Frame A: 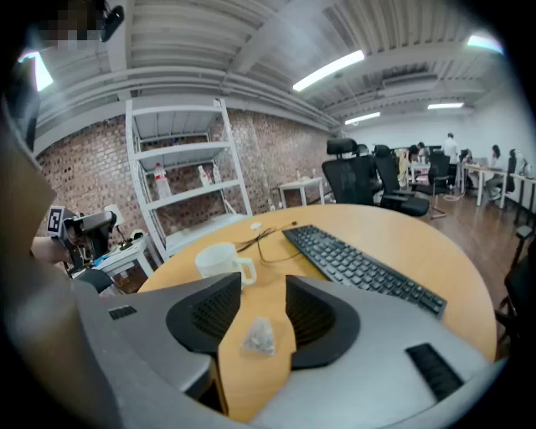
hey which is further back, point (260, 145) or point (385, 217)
Point (260, 145)
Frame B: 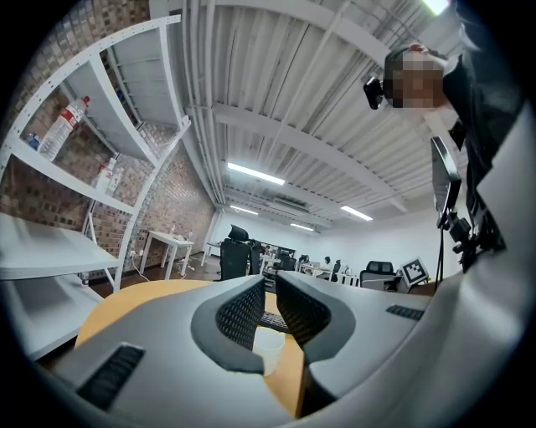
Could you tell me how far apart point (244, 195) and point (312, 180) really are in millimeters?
2420 mm
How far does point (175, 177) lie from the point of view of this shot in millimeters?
1908 mm
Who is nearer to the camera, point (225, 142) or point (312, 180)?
Point (225, 142)
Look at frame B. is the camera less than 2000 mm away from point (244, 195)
No
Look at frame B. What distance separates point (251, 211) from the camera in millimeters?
4677 mm
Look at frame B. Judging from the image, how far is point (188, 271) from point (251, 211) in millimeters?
2888 mm
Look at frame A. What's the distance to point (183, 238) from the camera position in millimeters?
1059 mm
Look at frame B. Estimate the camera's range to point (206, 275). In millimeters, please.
2639 mm
